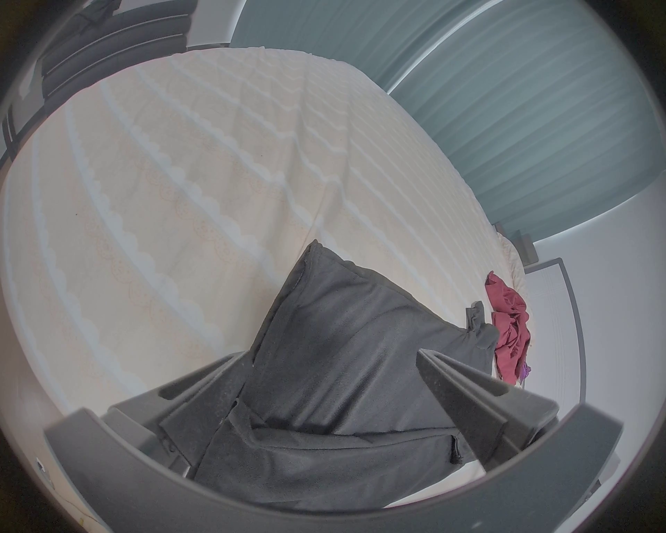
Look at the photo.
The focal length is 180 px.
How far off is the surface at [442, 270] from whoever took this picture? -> It's about 13.5 in away.
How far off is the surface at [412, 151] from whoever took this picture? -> It's about 20.0 in away.
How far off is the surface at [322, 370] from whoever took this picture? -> It's about 5.9 in away.
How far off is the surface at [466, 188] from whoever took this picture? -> It's about 34.2 in away.
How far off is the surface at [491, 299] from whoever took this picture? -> It's about 19.3 in away.
